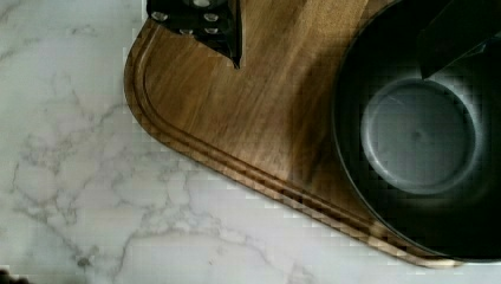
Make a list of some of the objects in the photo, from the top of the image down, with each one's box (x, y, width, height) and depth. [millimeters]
- wooden cutting board: [125, 0, 335, 267]; 284 mm
- black pot: [332, 0, 169, 262]; 283 mm

